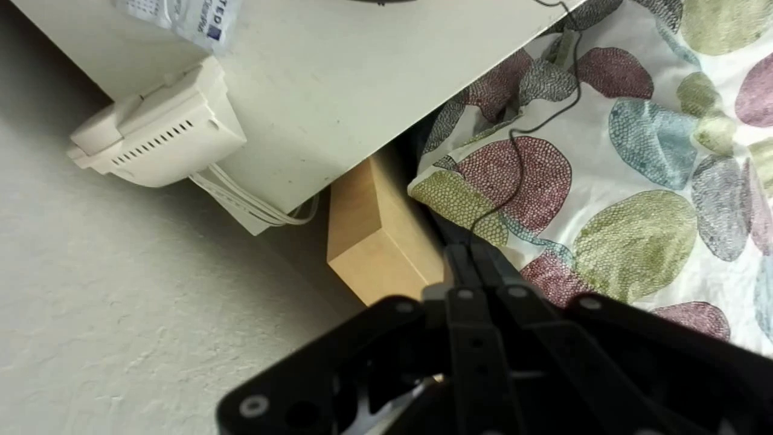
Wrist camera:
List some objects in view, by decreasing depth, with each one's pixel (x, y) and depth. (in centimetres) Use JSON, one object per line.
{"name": "leaf patterned blanket", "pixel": [636, 136], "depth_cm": 46.2}
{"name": "white cable", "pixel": [230, 192], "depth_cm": 36.9}
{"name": "light wooden box", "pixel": [381, 244], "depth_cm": 32.2}
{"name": "white plastic device", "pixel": [170, 132], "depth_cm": 29.5}

